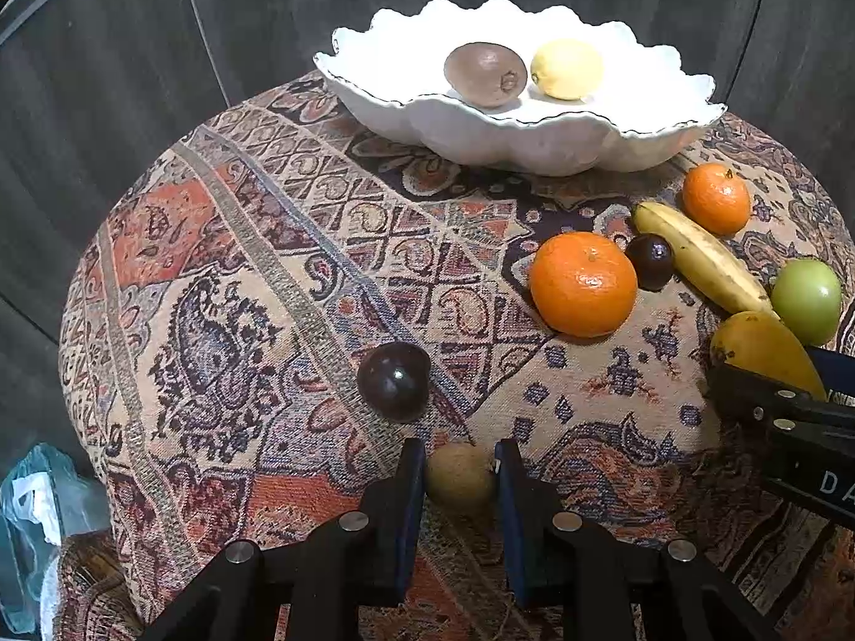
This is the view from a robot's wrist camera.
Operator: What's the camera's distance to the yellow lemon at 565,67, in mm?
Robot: approx. 218 mm
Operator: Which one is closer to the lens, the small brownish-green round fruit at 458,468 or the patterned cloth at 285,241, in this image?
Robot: the small brownish-green round fruit
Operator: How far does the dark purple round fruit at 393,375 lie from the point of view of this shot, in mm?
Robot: approx. 132 mm
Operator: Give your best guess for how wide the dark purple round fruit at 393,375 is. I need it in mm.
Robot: approx. 26 mm
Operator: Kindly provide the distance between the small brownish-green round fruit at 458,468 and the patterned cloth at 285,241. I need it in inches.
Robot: approx. 6.2 in
